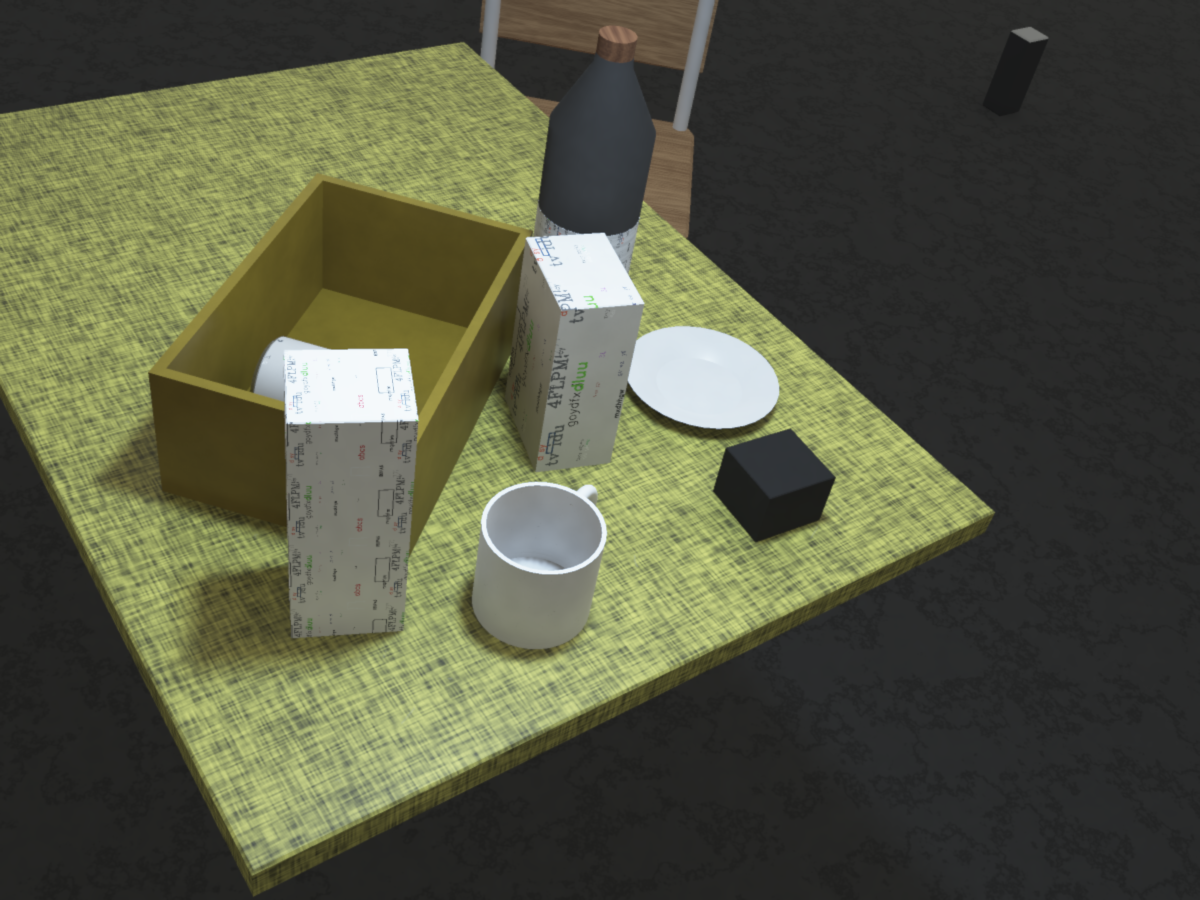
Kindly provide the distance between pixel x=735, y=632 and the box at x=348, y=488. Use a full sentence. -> In the real scene, pixel x=735, y=632 and the box at x=348, y=488 are separated by 327 millimetres, point to point.
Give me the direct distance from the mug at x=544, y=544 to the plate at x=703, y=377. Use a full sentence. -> Going straight from the mug at x=544, y=544 to the plate at x=703, y=377 covers 286 millimetres.
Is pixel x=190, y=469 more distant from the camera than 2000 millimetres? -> nope
